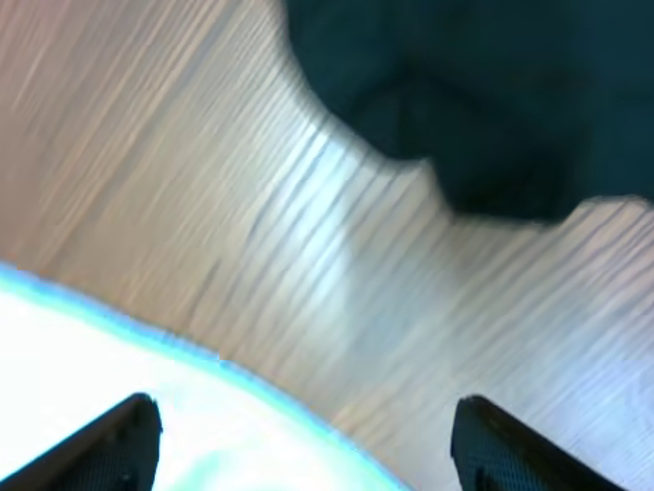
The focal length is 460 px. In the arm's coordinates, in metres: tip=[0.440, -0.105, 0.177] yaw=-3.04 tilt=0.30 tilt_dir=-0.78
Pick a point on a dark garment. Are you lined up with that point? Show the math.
Dark garment: pixel (567, 100)
Spot straight below the gripper: (365, 251)
Gap right in the picture: about 0.097 m
Gap up in the picture: about 0.083 m
Picture right, in the arm's axes = (cos(yaw), sin(yaw)) = (cos(-3.04), sin(-3.04)) = (-0.995, -0.101)
Picture up, in the arm's axes = (-sin(yaw), cos(yaw)) = (0.101, -0.995)
Move = gap right * picture right + gap up * picture up = 0.097 * (-0.995, -0.101) + 0.083 * (0.101, -0.995) = (-0.088, -0.092) m
New position = tip + move = (0.440, -0.105) + (-0.088, -0.092) = (0.352, -0.197) m
Distance to move = sqrt((-0.088)^2 + (-0.092)^2) = 0.127 m
Lined up (within 0.02 m)? 0.127 >= 0.02, so no
